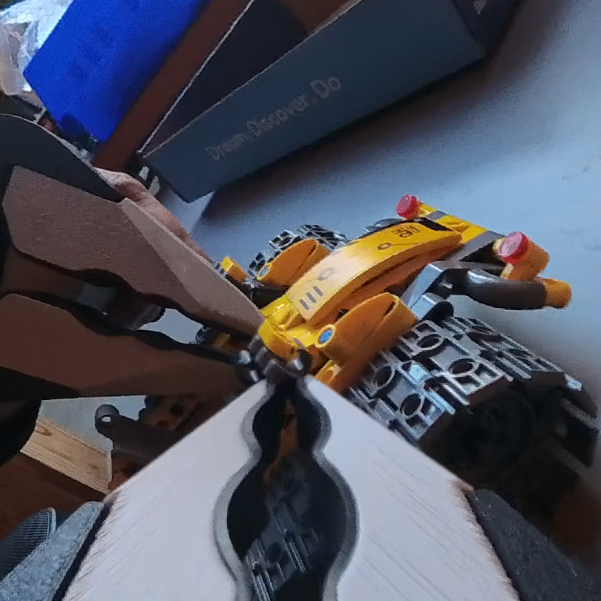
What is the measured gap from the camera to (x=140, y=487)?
0.306ft

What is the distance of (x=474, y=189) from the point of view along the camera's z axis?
0.270 metres

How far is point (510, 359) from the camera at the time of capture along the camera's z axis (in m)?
0.135

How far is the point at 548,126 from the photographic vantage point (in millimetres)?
261

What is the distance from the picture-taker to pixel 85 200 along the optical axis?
0.194m

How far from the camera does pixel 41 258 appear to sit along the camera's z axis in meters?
0.197

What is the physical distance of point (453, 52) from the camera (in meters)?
0.336
